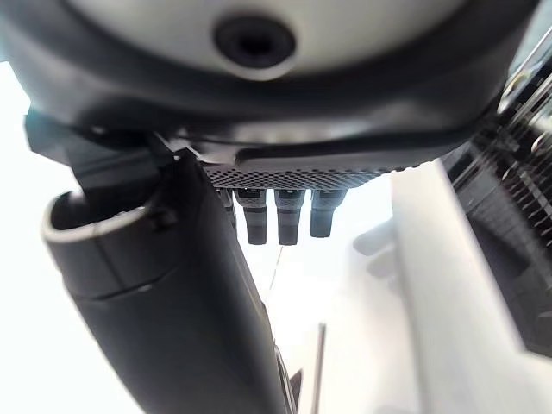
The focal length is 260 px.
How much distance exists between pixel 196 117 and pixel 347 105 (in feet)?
0.093

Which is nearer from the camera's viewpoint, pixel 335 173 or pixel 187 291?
pixel 187 291

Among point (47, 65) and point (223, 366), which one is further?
point (223, 366)

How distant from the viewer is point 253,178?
0.082 m

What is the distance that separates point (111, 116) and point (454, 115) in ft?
0.220

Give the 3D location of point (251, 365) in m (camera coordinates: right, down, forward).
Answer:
(-0.007, 0.041, 0.072)

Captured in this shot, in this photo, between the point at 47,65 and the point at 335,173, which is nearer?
the point at 47,65

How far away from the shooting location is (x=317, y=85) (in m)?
0.046

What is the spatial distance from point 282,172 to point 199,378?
0.196ft

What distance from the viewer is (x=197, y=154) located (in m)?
0.062

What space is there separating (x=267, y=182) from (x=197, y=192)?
0.031 m

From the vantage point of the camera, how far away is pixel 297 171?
75mm

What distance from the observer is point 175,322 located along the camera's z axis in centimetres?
5.9

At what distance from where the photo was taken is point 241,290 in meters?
0.071

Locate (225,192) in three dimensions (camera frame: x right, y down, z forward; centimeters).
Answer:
(-2.4, -1.1, 12.1)

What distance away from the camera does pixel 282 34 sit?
0.041 m

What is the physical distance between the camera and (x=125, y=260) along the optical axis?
5.2 centimetres

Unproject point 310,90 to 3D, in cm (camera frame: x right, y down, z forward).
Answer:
(0.6, -2.3, 4.7)

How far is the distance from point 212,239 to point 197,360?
0.095 ft

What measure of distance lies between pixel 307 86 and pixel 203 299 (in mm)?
51

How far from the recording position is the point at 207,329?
0.205ft
